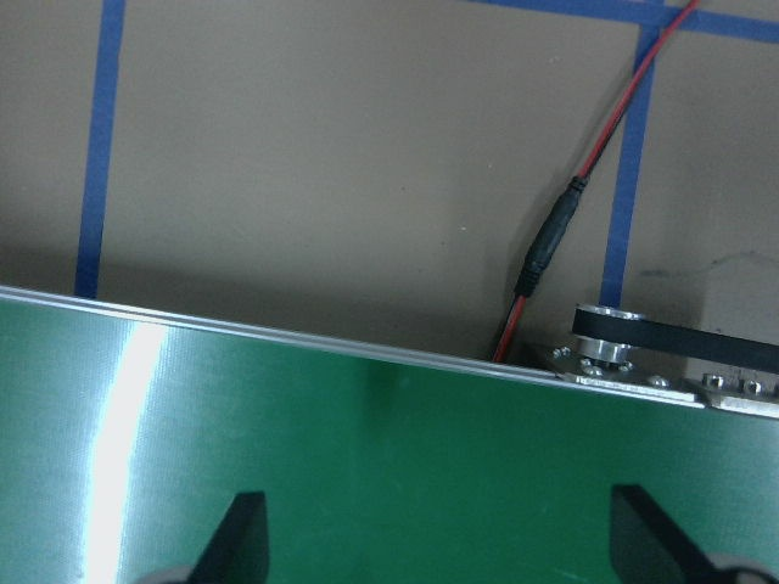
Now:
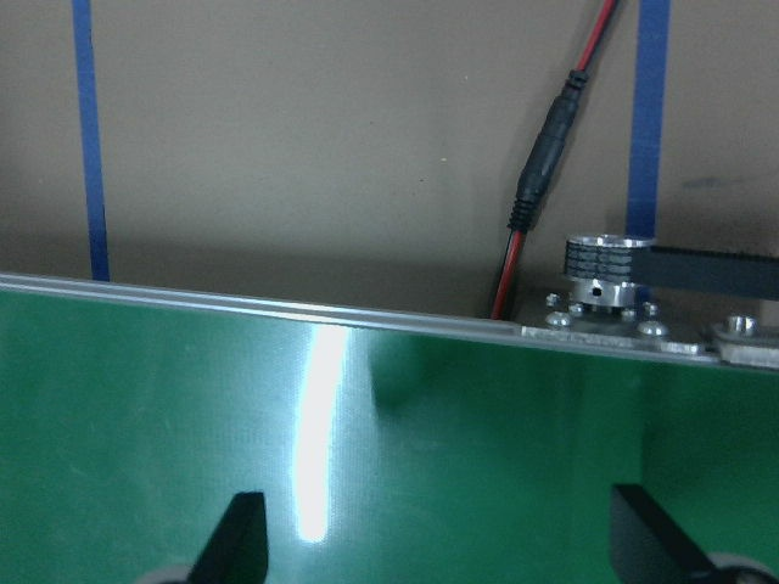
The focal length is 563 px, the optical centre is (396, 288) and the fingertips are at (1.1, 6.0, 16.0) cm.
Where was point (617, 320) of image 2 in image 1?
[621, 373]
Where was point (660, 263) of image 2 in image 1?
[654, 333]
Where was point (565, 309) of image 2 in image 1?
[578, 361]
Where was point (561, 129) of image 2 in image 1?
[565, 219]
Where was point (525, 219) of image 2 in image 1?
[529, 286]
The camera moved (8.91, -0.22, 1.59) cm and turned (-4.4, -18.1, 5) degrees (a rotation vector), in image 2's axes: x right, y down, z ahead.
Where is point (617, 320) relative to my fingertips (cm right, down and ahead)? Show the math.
Same point in image 1: (621, 373)
Lens distortion: small
Without the rotation = (621, 373) rotated by (4.4, 18.1, -5) degrees = (870, 309)
Disparity in x = 870 − 617 = 253 px
Pixels from centre = 870 − 396 = 474 px
Depth = (focal length × move right − pixels from centre × move ahead) ÷ disparity = (563 × 8.91 − 474 × 1.59) ÷ 253 = (5016.33 − 753.66) ÷ 253 = 4262.67 ÷ 253 = 16.8 cm
Right of the camera = (x − centre x) × depth ÷ focal length = (617 − 396) × 16.8 ÷ 563 = 6.6 cm
Down from the camera = (y − centre y) × depth ÷ focal length = (320 − 288) × 16.8 ÷ 563 = 1.0 cm
From the fingertips = (right, down, depth) − fingertips = (6.6, 1.0, 16.8) − (1.1, 6.0, 16.0) = (5.5, -5.0, 0.8) cm
Between the fingers? no
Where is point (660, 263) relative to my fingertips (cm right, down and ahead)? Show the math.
Same point in image 1: (654, 333)
Lens distortion: small
Without the rotation = (654, 333) rotated by (4.4, 18.1, -5) degrees = (917, 258)
Disparity in x = 917 − 660 = 257 px
Pixels from centre = 917 − 396 = 521 px
Depth = (focal length × move right − pixels from centre × move ahead) ÷ disparity = (563 × 8.91 − 521 × 1.59) ÷ 257 = (5016.33 − 828.39) ÷ 257 = 4187.94 ÷ 257 = 16.3 cm
Right of the camera = (x − centre x) × depth ÷ focal length = (660 − 396) × 16.3 ÷ 563 = 7.6 cm
Down from the camera = (y − centre y) × depth ÷ focal length = (263 − 288) × 16.3 ÷ 563 = -0.7 cm
From the fingertips = (right, down, depth) − fingertips = (7.6, -0.7, 16.3) − (1.1, 6.0, 16.0) = (6.5, -6.7, 0.3) cm
Between the fingers? no
